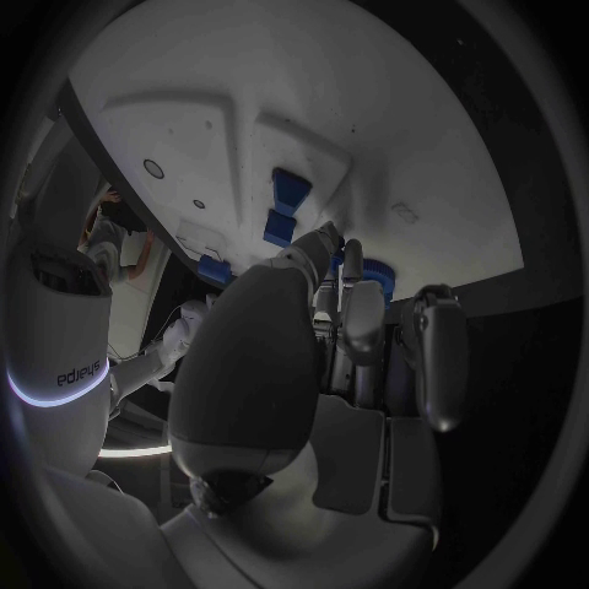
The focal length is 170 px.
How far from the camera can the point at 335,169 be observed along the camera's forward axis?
7.6cm

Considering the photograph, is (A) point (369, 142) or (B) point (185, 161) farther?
(B) point (185, 161)

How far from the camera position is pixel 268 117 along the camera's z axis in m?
0.065

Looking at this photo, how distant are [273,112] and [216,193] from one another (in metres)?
0.076

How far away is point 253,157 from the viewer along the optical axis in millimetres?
81

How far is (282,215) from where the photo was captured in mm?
122

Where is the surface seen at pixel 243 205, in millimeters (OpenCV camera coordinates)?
(-49, -66, 137)

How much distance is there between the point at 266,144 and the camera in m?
0.072

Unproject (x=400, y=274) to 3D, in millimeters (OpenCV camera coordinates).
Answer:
(113, -19, 161)

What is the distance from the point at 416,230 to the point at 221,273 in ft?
0.974

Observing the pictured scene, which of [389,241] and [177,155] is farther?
[389,241]

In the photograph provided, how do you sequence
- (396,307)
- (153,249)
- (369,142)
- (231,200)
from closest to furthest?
(369,142)
(231,200)
(396,307)
(153,249)

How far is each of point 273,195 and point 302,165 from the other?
0.034 m

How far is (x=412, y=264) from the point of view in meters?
0.137

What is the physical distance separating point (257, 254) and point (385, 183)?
0.185 meters

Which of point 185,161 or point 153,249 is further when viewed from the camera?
point 153,249

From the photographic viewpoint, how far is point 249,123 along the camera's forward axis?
0.070 metres

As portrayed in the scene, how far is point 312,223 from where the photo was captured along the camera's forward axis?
124 millimetres

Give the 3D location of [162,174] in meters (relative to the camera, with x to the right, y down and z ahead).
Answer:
(-0.117, -0.084, 0.100)

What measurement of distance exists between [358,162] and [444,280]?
5.59 inches

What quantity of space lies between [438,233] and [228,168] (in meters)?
0.152

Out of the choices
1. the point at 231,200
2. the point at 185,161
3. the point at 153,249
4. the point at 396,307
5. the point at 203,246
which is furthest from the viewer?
the point at 153,249

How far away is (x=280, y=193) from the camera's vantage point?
3.33 inches
